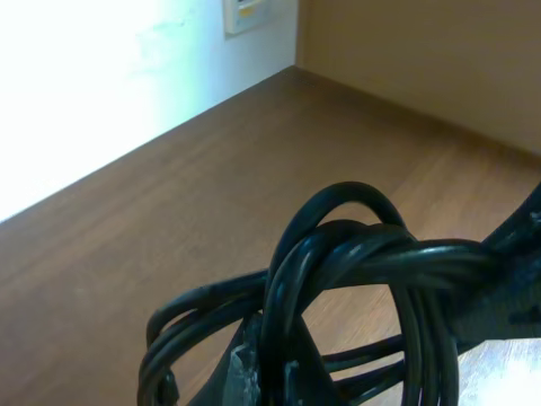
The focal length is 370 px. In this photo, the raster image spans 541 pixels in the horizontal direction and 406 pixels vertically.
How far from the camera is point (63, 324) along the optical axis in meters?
0.430

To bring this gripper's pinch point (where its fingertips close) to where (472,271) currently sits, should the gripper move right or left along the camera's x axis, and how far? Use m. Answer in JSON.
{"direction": "right", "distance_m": 0.056}

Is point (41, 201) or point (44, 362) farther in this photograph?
point (41, 201)

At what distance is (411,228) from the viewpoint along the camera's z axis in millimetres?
543

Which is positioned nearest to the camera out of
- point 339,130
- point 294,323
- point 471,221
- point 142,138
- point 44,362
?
point 294,323

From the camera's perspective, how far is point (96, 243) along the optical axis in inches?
20.38

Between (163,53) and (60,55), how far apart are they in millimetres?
173

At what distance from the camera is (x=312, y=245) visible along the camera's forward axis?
89 millimetres

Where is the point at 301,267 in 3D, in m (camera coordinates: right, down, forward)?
(0.007, 0.015, 0.086)

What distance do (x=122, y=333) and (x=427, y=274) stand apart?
1.343 ft

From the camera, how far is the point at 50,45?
1.603ft

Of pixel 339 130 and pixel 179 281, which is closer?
pixel 179 281

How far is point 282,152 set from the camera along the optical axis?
2.209 feet

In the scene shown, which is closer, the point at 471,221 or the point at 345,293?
the point at 345,293

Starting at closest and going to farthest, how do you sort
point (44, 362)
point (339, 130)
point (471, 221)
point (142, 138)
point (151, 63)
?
1. point (44, 362)
2. point (471, 221)
3. point (151, 63)
4. point (142, 138)
5. point (339, 130)

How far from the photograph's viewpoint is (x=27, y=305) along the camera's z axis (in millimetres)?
448

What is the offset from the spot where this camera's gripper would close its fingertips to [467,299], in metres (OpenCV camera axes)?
(0.056, -0.006, 0.009)

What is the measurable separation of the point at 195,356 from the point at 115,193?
1.016ft

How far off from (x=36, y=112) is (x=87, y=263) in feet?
0.734

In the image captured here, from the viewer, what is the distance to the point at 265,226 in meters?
0.544

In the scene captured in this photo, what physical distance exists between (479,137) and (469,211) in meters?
0.237

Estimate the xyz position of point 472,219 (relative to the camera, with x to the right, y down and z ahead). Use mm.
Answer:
(315, 26, 558)

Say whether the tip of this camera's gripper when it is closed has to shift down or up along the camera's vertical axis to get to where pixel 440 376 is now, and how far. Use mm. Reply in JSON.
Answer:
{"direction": "down", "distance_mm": 23}

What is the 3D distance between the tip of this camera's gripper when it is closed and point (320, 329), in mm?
357

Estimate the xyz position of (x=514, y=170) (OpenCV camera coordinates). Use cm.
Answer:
(44.4, -5.8, 64.8)

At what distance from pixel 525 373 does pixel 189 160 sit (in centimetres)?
56.4

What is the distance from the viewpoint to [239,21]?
0.726 m
